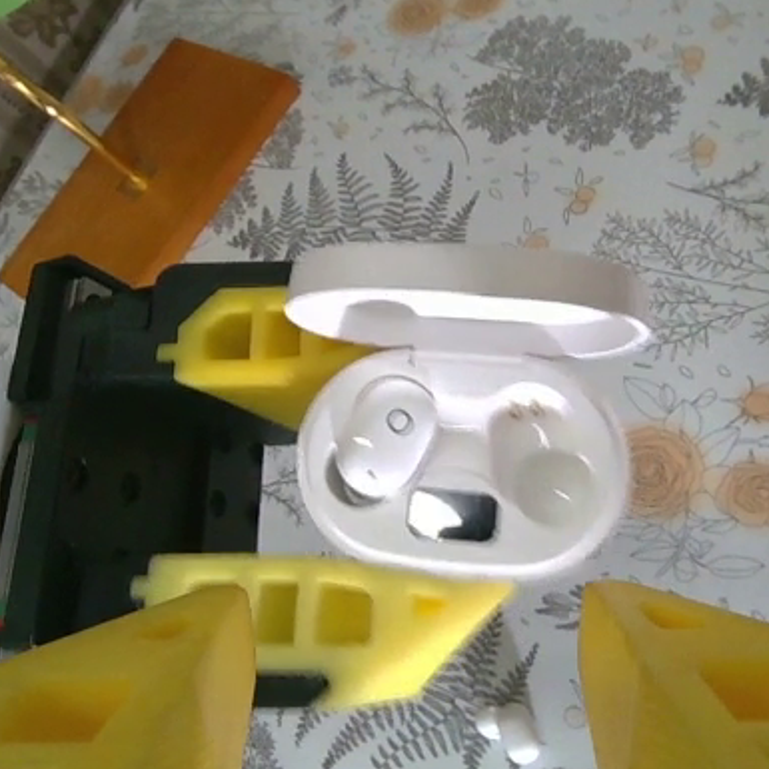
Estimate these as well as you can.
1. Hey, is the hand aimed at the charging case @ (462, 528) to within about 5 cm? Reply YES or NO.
YES
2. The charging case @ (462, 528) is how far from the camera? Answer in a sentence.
Its depth is about 13.6 cm.
